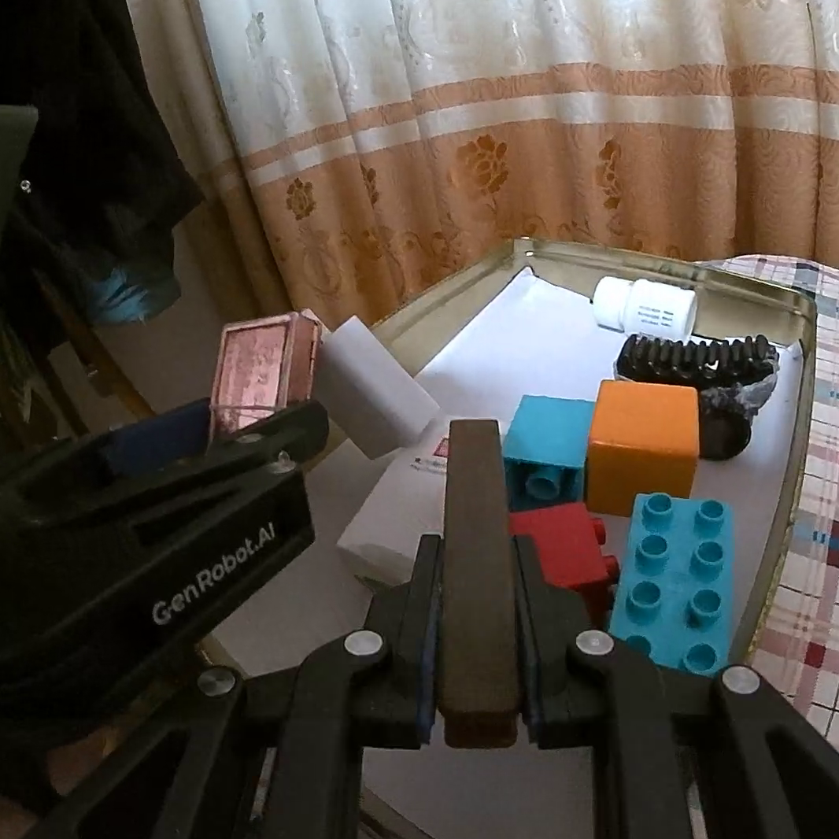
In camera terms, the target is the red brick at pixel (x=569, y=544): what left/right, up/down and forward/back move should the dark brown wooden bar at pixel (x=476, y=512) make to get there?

2.7 cm to the right, then 1.4 cm down, then 2.0 cm forward

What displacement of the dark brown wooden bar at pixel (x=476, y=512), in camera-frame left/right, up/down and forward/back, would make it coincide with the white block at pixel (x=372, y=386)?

3.9 cm to the left, then 3.6 cm up, then 6.5 cm forward

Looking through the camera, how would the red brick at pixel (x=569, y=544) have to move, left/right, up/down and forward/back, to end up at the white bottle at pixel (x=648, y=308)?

6.8 cm to the right, then 9.8 cm up, then 11.0 cm forward

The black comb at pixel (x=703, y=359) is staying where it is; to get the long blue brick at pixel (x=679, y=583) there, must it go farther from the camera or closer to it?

farther

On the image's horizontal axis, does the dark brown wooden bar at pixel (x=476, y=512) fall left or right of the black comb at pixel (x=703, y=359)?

left

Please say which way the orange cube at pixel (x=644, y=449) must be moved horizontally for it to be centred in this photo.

left

